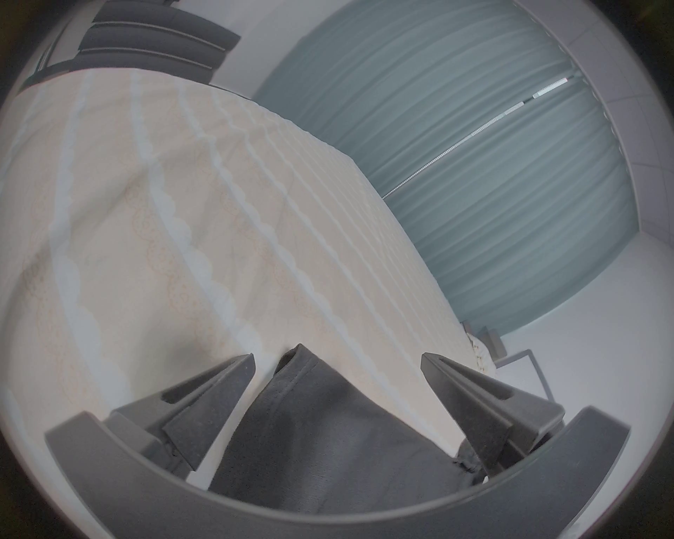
<question>Of the spot at (x=266, y=166) and the spot at (x=422, y=279), which lies nearer to the camera?</question>
<answer>The spot at (x=266, y=166).</answer>
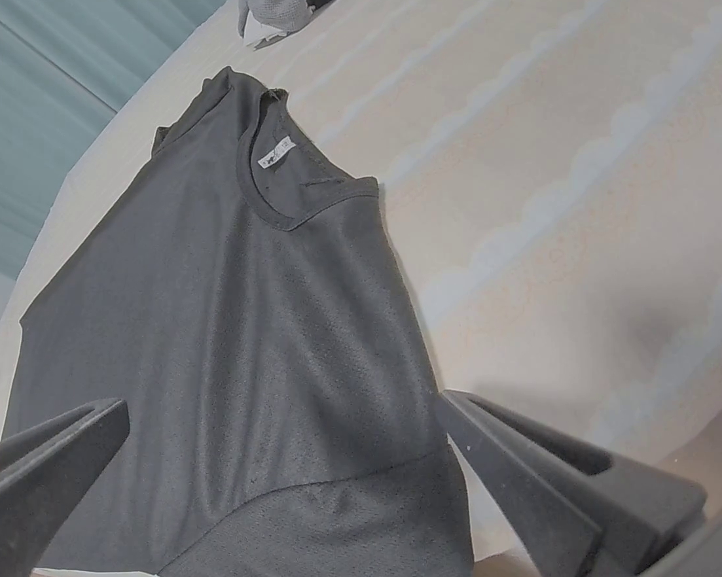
<question>Of the spot at (x=359, y=453) and the spot at (x=166, y=207), which lies nearer to the camera?</question>
<answer>The spot at (x=359, y=453).</answer>
